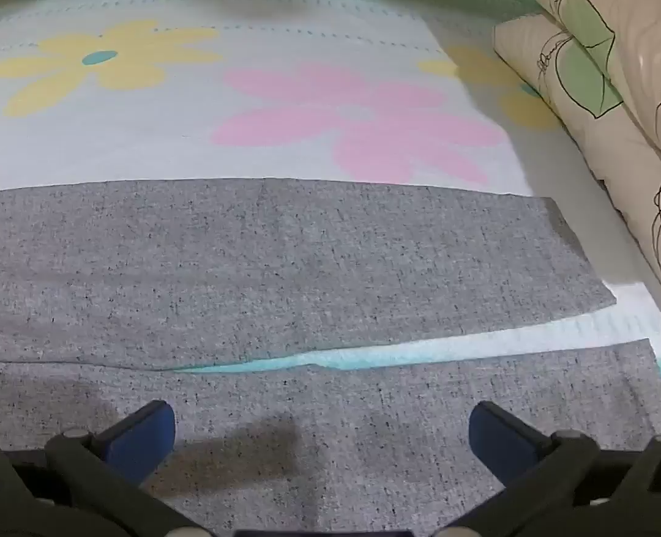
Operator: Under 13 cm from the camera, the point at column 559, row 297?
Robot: nope
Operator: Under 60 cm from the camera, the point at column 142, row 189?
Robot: yep
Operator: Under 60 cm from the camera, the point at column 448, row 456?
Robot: yep
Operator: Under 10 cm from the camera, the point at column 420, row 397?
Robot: nope
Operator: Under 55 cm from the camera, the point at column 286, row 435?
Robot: yep
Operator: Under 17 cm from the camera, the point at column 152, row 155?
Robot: nope
